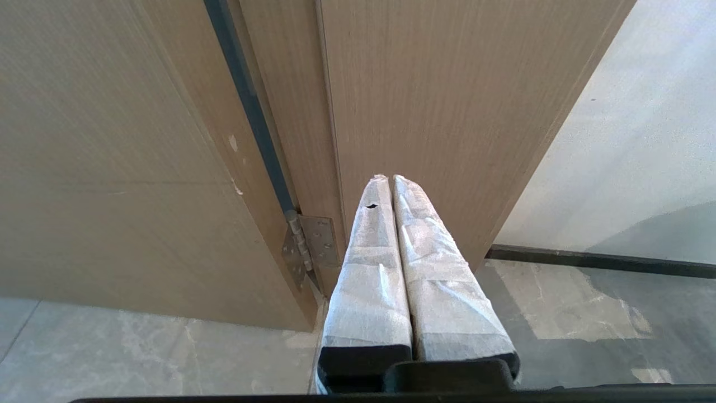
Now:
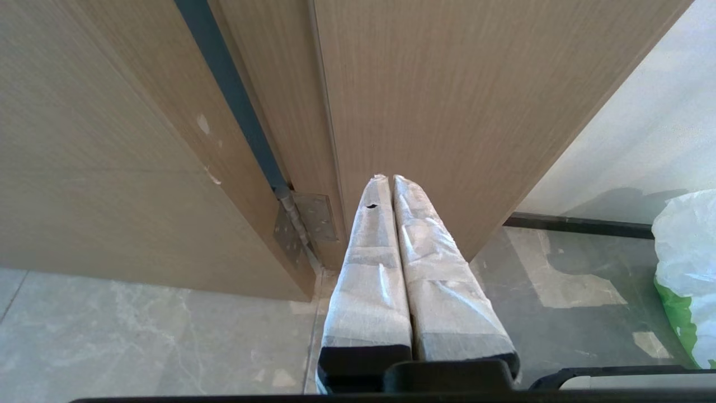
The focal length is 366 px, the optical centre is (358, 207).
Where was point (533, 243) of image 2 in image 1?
[527, 276]
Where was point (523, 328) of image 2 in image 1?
[520, 359]
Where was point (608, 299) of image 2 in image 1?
[603, 330]
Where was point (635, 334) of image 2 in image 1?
[633, 369]
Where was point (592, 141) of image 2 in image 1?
[569, 174]
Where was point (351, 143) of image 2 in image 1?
[352, 164]
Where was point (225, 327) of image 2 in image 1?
[228, 356]
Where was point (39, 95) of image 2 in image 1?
[111, 115]
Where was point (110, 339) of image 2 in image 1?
[114, 368]
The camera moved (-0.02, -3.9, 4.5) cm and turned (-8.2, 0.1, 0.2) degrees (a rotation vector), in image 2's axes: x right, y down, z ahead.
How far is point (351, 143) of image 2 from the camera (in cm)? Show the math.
Same point in image 1: (352, 164)
Lens distortion: small
With the camera's turn undone = (352, 164) rotated by (8.2, -0.1, -0.2) degrees = (351, 110)
Disparity in y = 110 - 143 = -33 px
Pixels from centre = 110 - 207 = -97 px
Depth = (focal length * move down - pixels from centre * move ahead) / disparity = (366 * (-3.9) - (-97) * 4.5) / (-33) = (-1427.4 - (-436.5)) / (-33) = -990.9 / (-33) = 30.0 cm
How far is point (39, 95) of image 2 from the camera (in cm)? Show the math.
Same point in image 1: (111, 115)
Lens distortion: small
With the camera's turn undone = (111, 115) rotated by (8.2, -0.1, -0.2) degrees = (98, 58)
Disparity in x = 98 - 39 = 59 px
Pixels from centre = 98 - 358 = -260 px
Depth = (focal length * move right - pixels from centre * move ahead) / disparity = (366 * (-0.02) - (-260) * 4.5) / 59 = (-7.32 - (-1170)) / 59 = 1162.68 / 59 = 19.7 cm
